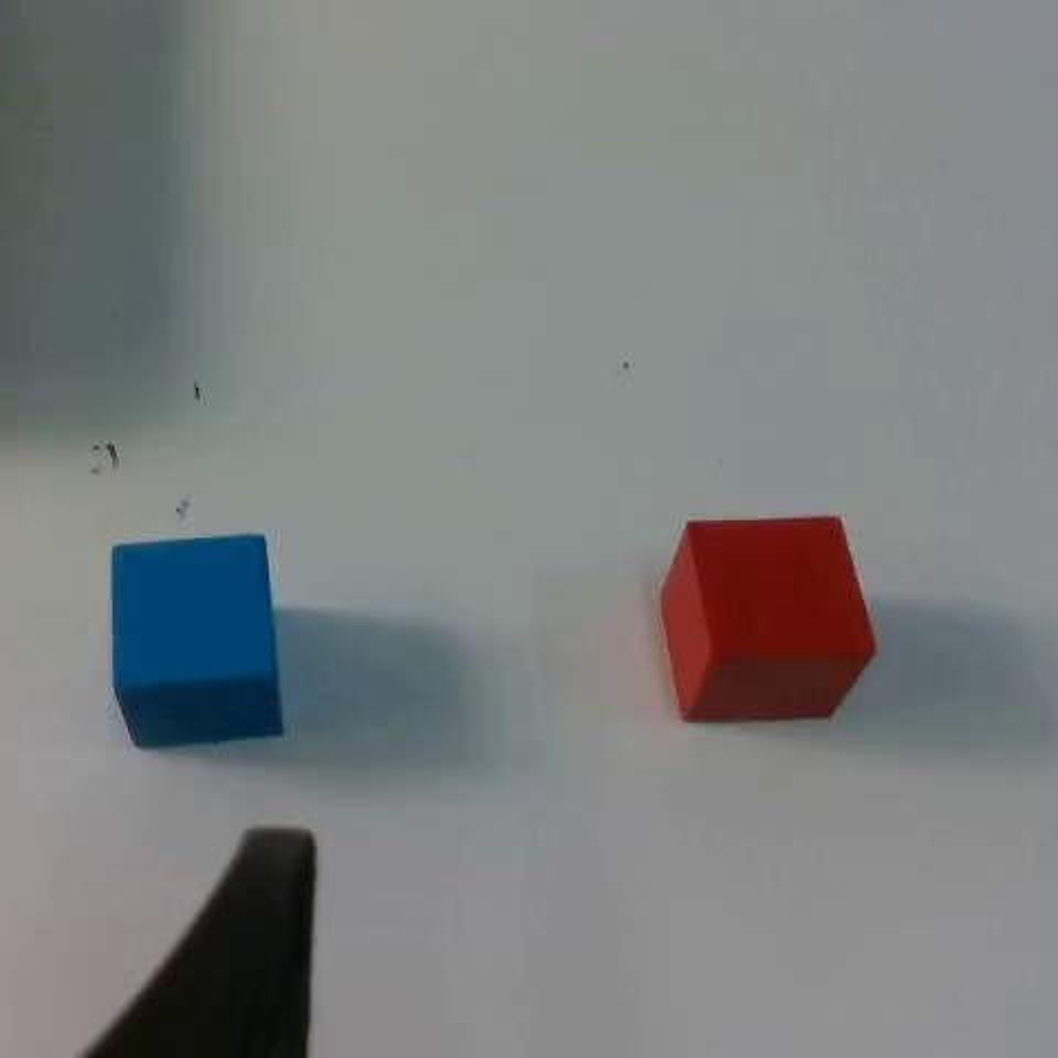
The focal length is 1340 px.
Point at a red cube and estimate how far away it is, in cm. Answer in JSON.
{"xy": [761, 618], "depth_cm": 41.1}
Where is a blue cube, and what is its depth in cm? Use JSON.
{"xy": [195, 638], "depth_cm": 41.0}
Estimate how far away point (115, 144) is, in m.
0.60
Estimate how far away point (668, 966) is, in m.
0.41
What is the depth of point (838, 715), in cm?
45.1
